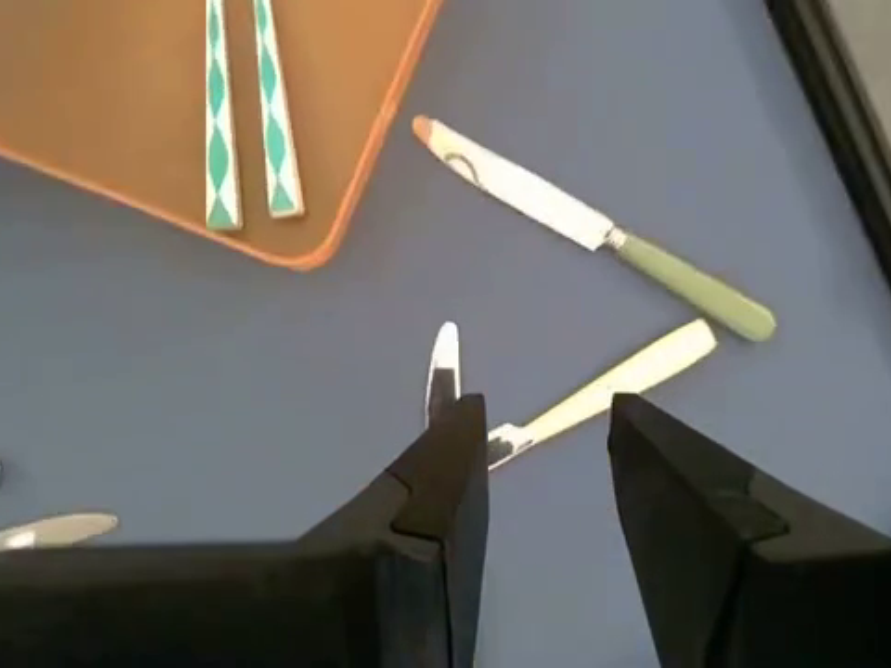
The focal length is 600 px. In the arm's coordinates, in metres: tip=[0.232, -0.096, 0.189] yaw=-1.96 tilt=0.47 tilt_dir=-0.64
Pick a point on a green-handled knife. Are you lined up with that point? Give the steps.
Green-handled knife: at (591, 229)
Where the gripper would land: (458, 404)
Error right in the picture ≈ 0.068 m
Error up in the picture ≈ 0.092 m
Picture right, in the arm's axes = (cos(yaw), sin(yaw)) = (cos(-1.96), sin(-1.96)) = (-0.379, -0.925)
Picture up, in the arm's axes = (-sin(yaw), cos(yaw)) = (0.925, -0.379)
Move = error right * picture right + error up * picture up = 0.068 * (-0.379, -0.925) + 0.092 * (0.925, -0.379) = (0.059, -0.098) m
Target = tip + move = (0.232, -0.096) + (0.059, -0.098) = (0.291, -0.194) m
Length of the move = sqrt(0.059^2 + (-0.098)^2) = 0.114 m
Lined up (within 0.02 m)? 0.114 >= 0.02, so no
